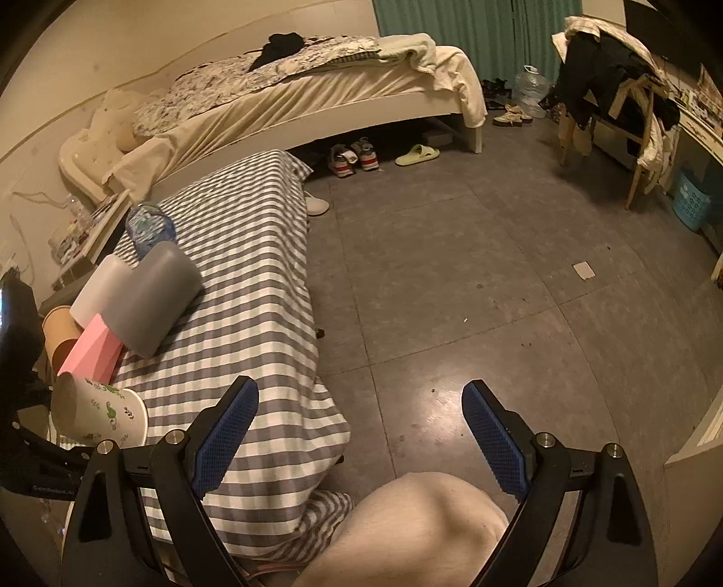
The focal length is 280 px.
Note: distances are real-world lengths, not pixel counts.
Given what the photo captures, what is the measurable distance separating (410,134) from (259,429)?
1657 mm

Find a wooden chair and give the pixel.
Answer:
(648, 120)

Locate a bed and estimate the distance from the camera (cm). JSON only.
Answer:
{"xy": [316, 104], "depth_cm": 97.0}

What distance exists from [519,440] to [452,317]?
2.360ft

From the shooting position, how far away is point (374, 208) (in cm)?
110.3

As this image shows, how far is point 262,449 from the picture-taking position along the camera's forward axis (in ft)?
0.52

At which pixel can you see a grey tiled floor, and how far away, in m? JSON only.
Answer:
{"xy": [452, 280], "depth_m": 0.829}

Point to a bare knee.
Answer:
(416, 524)

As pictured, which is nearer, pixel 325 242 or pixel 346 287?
pixel 346 287

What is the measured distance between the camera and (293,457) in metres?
0.16

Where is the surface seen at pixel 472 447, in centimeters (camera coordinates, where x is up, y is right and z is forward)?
(-33.6, 26.0, 55.1)

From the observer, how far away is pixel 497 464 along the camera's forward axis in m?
0.07

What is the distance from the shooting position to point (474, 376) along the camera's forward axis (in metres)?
0.65

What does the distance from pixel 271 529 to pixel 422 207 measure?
3.644 ft

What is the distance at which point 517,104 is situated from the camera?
158.7 cm

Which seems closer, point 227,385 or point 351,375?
point 227,385

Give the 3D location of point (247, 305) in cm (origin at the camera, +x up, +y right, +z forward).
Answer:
(-0.2, -9.9, 23.2)

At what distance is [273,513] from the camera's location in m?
0.13

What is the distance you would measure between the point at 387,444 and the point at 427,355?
0.835 feet

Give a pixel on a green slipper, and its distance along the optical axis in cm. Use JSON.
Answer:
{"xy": [418, 155], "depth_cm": 126.3}

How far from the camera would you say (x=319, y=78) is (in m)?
0.88

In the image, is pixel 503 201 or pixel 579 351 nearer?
pixel 579 351
